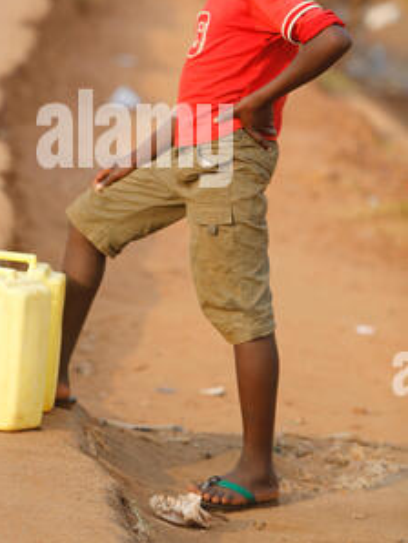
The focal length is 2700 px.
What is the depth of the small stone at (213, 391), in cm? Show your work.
Opposite edges: (200, 391), (225, 391)
Actual size: about 9.9 cm
Size in pixels = 225 - 200 = 25 px
Depth = focal length * actual size / size in pixels = 2700 * 9.9 / 25 = 1069.2 cm
